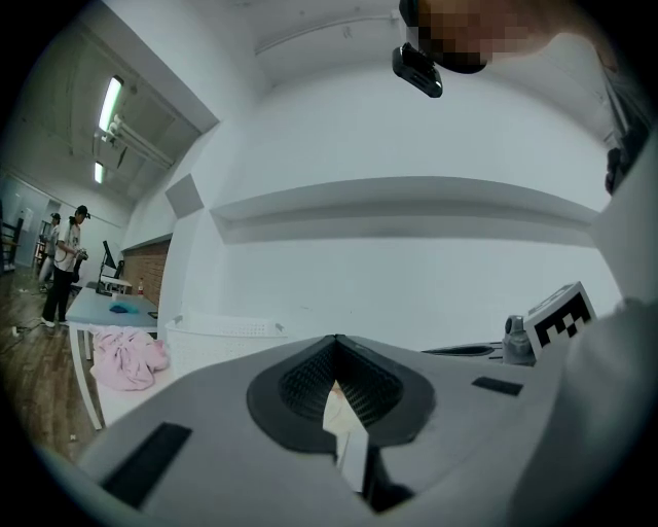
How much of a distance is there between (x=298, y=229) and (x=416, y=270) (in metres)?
0.517

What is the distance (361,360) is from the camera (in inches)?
3.13

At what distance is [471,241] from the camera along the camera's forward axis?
0.470 m

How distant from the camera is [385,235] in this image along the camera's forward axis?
573mm

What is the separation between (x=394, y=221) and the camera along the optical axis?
0.574 metres

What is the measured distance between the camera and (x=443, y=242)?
502 mm

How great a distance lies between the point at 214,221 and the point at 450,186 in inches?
43.52

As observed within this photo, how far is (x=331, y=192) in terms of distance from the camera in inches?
22.18

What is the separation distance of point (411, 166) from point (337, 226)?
1.172 feet

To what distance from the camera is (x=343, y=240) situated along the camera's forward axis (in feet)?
2.018

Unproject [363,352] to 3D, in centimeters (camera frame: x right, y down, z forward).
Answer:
(1.9, 5.3, 8.2)

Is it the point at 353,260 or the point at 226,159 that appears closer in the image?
the point at 353,260

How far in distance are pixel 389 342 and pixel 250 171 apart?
3.168 feet

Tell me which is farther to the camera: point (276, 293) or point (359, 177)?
point (276, 293)

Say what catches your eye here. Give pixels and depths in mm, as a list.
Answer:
- basket (221,329): 496 mm

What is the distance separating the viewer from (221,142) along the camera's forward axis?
2.265 feet

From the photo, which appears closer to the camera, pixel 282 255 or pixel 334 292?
pixel 334 292

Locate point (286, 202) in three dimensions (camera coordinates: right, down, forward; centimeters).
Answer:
(-19.9, -26.2, 64.3)
